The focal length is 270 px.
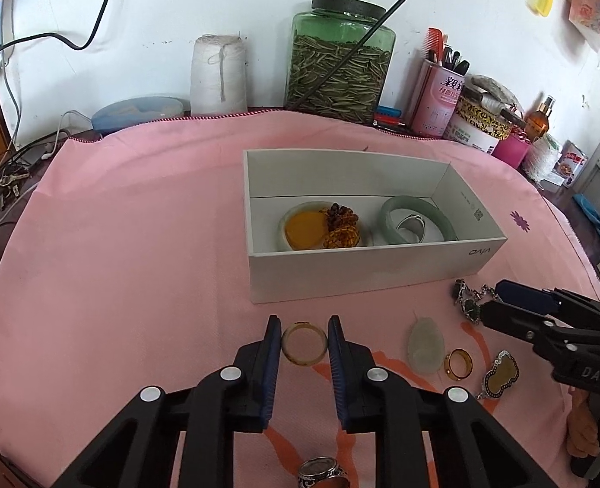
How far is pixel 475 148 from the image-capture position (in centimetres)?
32.2

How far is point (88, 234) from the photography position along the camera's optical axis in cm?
17.0

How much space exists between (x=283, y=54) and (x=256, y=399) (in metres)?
0.37

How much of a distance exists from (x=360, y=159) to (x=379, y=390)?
0.17m

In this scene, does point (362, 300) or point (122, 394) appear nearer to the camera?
point (122, 394)

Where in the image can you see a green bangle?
(416, 218)

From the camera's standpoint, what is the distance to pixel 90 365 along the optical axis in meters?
0.11

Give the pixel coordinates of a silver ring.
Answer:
(323,480)

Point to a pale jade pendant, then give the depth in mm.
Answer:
(425, 348), 146 mm

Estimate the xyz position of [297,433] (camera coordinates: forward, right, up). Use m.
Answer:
(0.109, -0.002, -0.095)

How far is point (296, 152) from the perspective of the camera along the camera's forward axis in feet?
0.61

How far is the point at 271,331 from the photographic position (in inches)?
4.18

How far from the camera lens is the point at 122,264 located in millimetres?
159

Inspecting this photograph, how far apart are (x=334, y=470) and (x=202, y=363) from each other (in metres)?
0.09

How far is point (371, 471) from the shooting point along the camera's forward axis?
9.6cm

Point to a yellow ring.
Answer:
[304,344]

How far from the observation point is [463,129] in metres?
0.32

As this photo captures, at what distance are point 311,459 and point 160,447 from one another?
8.5 centimetres

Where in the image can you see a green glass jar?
(360, 81)

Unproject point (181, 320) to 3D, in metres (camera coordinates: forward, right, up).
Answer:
(0.141, -0.070, -0.044)

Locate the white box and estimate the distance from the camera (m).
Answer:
[364, 272], 0.148 m

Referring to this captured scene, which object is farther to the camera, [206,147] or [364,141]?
[364,141]

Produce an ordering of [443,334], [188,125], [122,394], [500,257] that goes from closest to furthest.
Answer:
1. [122,394]
2. [443,334]
3. [500,257]
4. [188,125]
